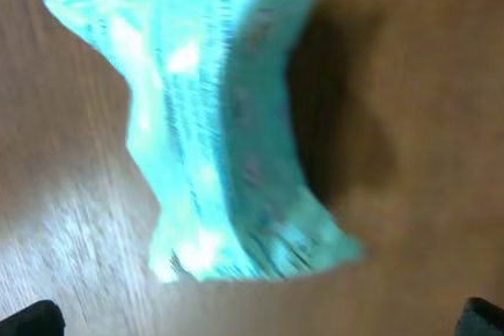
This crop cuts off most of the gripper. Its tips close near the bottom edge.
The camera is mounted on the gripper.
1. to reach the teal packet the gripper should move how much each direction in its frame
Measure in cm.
Left 1.6 centimetres, then up 6.6 centimetres, then forward 1.7 centimetres
